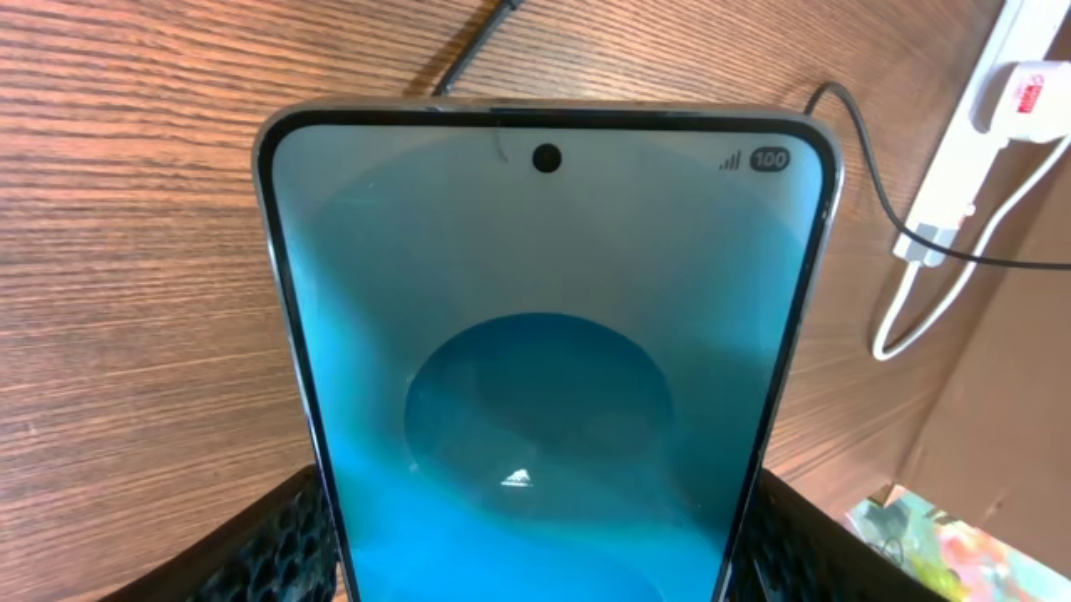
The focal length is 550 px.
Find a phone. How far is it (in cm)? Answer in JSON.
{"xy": [544, 260], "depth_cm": 7.0}
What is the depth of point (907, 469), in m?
0.788
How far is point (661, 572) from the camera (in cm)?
9.5
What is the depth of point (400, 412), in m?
0.081
